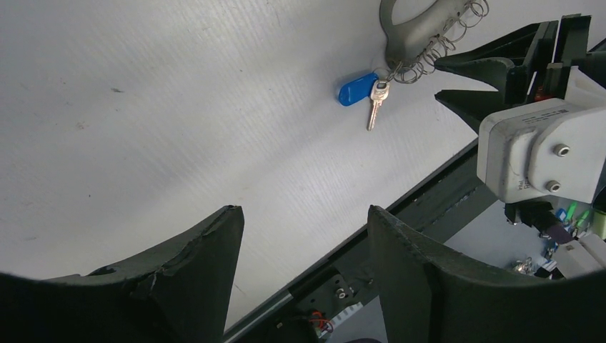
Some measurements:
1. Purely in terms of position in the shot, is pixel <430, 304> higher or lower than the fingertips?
Lower
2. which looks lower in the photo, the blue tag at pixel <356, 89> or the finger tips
The finger tips
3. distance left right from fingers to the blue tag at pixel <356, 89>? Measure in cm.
Right 4.7 centimetres
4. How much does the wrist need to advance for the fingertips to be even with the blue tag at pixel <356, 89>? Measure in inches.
6.4 inches
